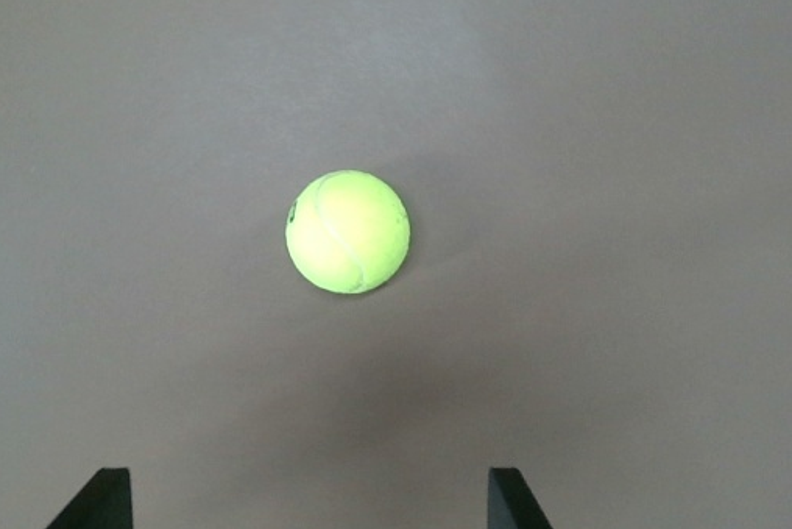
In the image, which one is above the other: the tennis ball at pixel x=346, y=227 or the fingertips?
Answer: the tennis ball at pixel x=346, y=227
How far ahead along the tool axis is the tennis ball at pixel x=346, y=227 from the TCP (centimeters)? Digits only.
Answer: 14.0
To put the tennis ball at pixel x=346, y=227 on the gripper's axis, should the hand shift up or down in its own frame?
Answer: up
